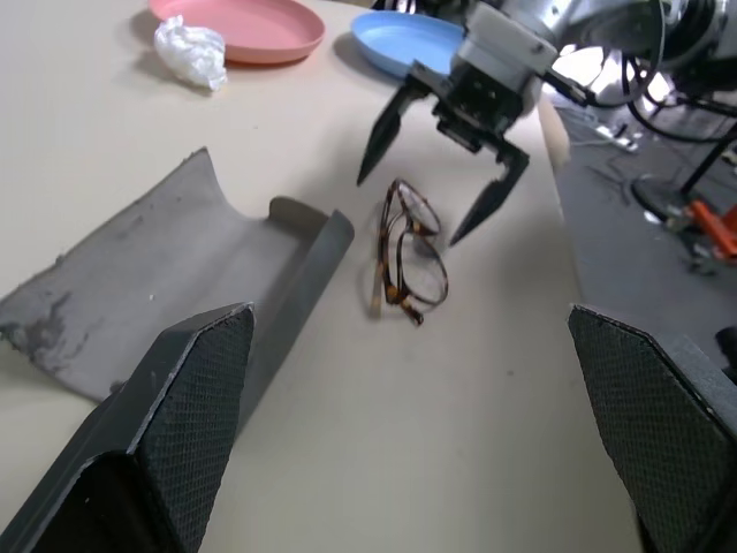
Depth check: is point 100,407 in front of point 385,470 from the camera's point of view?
yes

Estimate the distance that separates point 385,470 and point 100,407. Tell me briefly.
As the crow flies, point 385,470 to point 100,407 is 0.162 meters.

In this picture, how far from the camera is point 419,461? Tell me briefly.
Looking through the camera, point 419,461 is about 0.210 meters away.

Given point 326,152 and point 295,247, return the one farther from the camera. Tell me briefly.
Comparing point 295,247 and point 326,152, the more distant object is point 326,152.

